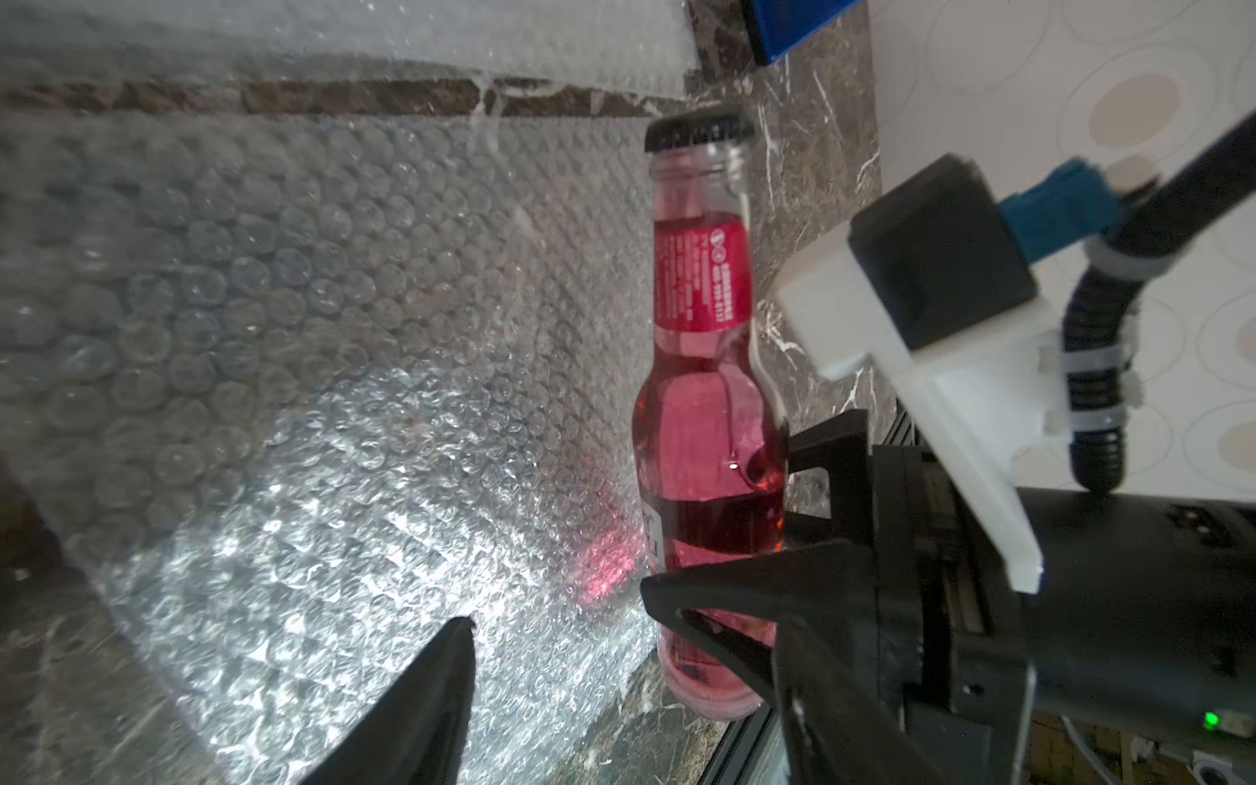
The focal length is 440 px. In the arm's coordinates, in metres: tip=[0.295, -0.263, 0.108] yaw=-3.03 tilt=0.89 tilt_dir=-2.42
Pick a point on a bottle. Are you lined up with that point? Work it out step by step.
Bottle: at (708, 422)
Going straight down, the gripper lands at: (438, 538)
Error right in the image ≈ 0.041 m
Error up in the image ≈ 0.042 m
Image right, in the arm's axes = (cos(yaw), sin(yaw)) = (cos(-3.03), sin(-3.03)) = (-0.994, -0.111)
Image up, in the arm's axes = (-sin(yaw), cos(yaw)) = (0.111, -0.994)
Move = error right × image right + error up × image up = 0.041 × (-0.994, -0.111) + 0.042 × (0.111, -0.994) = (-0.036, -0.046) m
Goal = tip + move = (0.295, -0.263) + (-0.036, -0.046) = (0.259, -0.309) m
Distance to move = √((-0.036)² + (-0.046)²) = 0.058 m
Lined up (within 0.02 m)? 0.058 ≥ 0.02, so no
